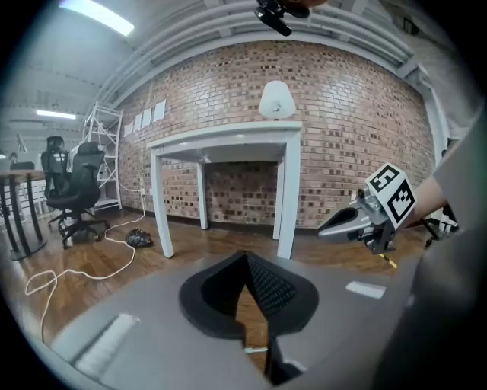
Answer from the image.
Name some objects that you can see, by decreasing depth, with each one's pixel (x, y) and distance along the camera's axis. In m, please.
1. white paper sheet: [160, 107], 1.140 m
2. white table lamp: [277, 102], 0.534 m

